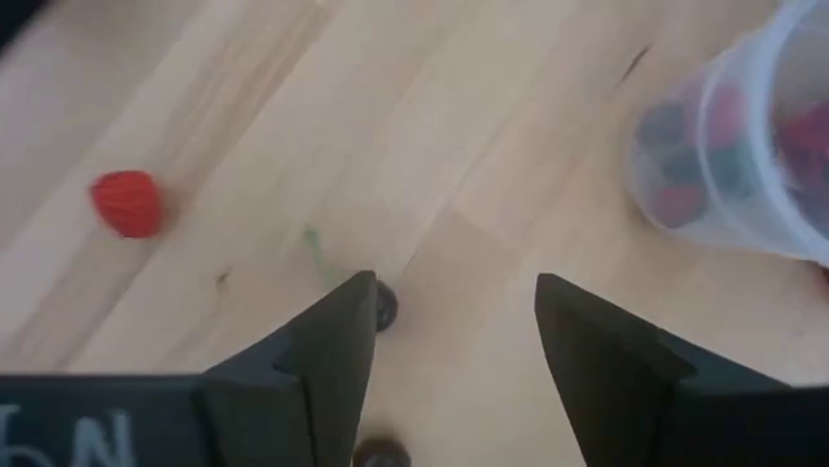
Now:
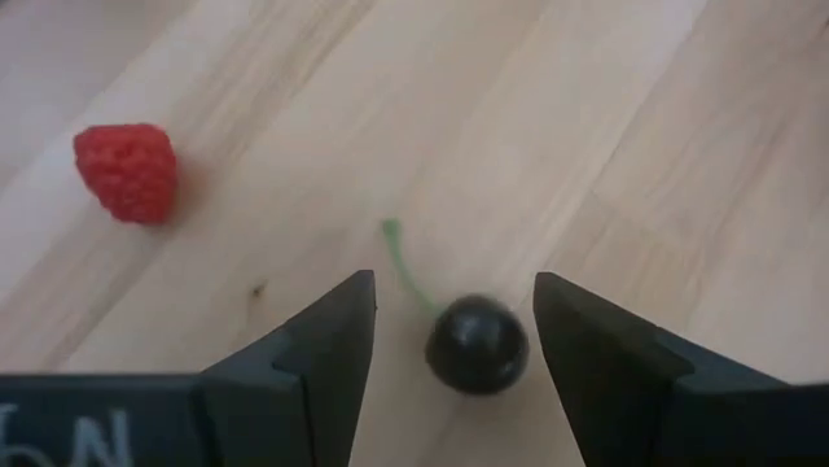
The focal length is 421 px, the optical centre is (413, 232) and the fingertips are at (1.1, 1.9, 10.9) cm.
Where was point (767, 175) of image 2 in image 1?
[563, 194]
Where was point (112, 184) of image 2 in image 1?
[122, 221]
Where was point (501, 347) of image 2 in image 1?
[383, 305]
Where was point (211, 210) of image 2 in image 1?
[186, 223]
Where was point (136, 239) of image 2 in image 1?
[134, 246]
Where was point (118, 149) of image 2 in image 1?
[123, 196]
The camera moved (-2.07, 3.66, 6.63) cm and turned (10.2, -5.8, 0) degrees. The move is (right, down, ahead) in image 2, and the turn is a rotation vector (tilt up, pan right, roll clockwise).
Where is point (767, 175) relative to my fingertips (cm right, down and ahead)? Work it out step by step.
In image 1: (563, 194)
Lens distortion: small
Without the rotation = (563, 194) rotated by (-10.2, 5.8, 0) degrees = (613, 269)
Parallax in x = 613 - 767 = -154 px
Pixels from centre = 613 - 413 = 200 px
Depth = (focal length · move right - pixels from centre · move ahead) / parallax = (421 · (-2.07) - 200 · 6.63) / (-154) = (-871.47 - 1326) / (-154) = -2197.47 / (-154) = 14.3 cm
Right of the camera ≈ 12.2 cm
Down from the camera ≈ -1.9 cm
Offset = (right, down, depth) - fingertips = (12.2, -1.9, 14.3) - (1.1, 1.9, 10.9) = (11.1, -3.8, 3.4) cm
If I closed now, would that point be between the fingertips? no
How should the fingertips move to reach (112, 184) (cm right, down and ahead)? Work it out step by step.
In image 1: (122, 221)
Lens distortion: small
Without the rotation = (122, 221) rotated by (-10.2, 5.8, 0) degrees = (178, 295)
Parallax in y = 295 - 184 = 111 px
Pixels from centre = 295 - 232 = 63 px
Depth = (focal length · move down - pixels from centre · move ahead) / parallax = (421 · 3.66 - 63 · 6.63) / 111 = (1540.86 - 417.69) / 111 = 1123.17 / 111 = 10.1 cm
Right of the camera = (x - centre x) · depth / focal length = (112 - 413) · 10.1 / 421 = -7.2 cm
Down from the camera = (y - centre y) · depth / focal length = (184 - 232) · 10.1 / 421 = -1.2 cm
Offset = (right, down, depth) - fingertips = (-7.2, -1.2, 10.1) - (1.1, 1.9, 10.9) = (-8.3, -3.1, -0.8) cm
If I closed now, would that point be between the fingertips? no
